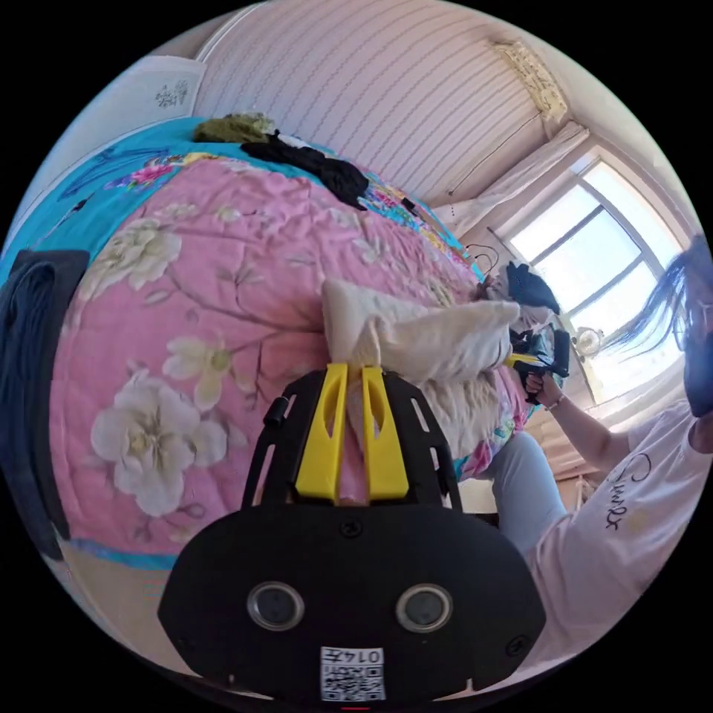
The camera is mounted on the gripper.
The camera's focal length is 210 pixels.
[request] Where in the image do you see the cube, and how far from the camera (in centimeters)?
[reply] Can't see any cube.
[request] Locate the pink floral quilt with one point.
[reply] (186, 298)
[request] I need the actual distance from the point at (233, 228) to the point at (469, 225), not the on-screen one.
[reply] Roughly 279.2 centimetres.
